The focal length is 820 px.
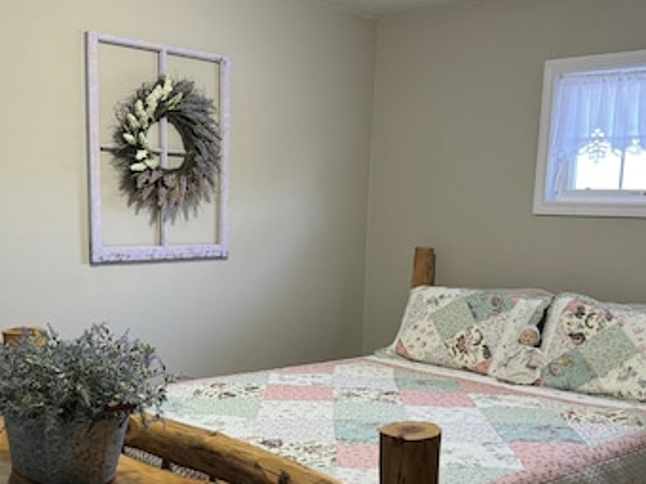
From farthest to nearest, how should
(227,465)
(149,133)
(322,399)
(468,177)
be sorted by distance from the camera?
(468,177) → (149,133) → (322,399) → (227,465)

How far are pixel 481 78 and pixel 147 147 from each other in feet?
5.28

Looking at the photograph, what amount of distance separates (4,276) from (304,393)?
117cm

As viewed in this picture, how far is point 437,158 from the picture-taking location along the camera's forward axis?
411 centimetres

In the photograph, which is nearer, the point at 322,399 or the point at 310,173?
the point at 322,399

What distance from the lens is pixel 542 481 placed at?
211cm

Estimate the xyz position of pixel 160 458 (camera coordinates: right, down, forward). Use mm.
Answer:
(-430, 572, 2122)

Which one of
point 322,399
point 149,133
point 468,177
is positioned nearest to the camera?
point 322,399

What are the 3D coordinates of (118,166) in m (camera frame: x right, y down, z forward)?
(-0.81, -0.30, 3.28)

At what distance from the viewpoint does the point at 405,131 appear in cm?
425

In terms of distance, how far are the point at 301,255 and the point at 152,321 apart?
0.92m

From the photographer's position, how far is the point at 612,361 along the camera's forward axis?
10.0 feet

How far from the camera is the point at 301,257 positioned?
160 inches

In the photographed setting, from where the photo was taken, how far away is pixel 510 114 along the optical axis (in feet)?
12.6

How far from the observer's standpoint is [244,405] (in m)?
2.68

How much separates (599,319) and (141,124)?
1940mm

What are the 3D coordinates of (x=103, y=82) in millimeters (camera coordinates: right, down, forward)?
(-846, -608, 3223)

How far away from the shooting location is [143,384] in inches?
65.3

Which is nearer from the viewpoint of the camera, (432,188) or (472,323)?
(472,323)

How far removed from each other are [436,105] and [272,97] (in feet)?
2.68

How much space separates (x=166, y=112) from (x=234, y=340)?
108 centimetres

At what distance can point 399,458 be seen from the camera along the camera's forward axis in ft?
4.78

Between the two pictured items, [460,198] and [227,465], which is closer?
[227,465]
